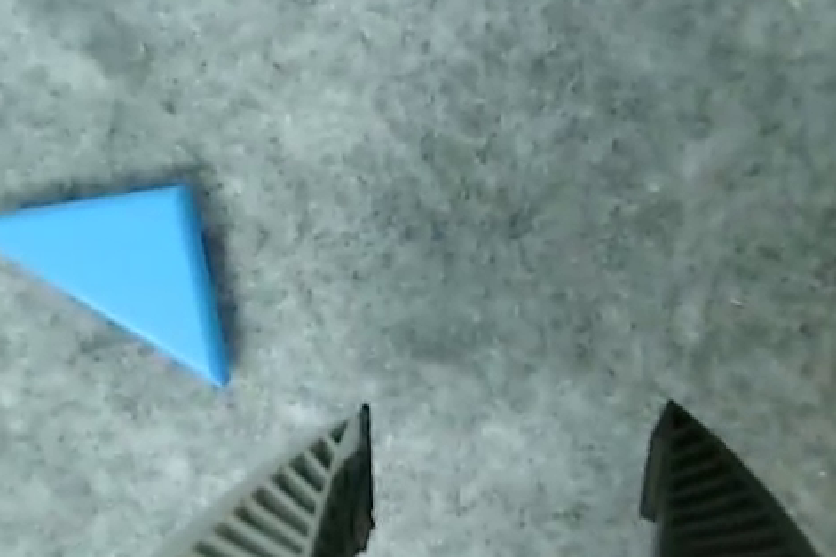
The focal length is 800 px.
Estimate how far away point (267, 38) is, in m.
0.125
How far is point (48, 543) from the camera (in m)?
0.144
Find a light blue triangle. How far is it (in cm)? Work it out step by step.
Position in the image: (125, 261)
Edges: (91, 307), (163, 187)
Size in pixels = sqrt((163 - 91)^2 + (307 - 187)^2) = 140 px
True size: about 2.3 cm
Distance from the camera = focal length * true size / size in pixels = 800 * 2.3 / 140 = 13.1 cm
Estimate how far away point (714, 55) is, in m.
0.126
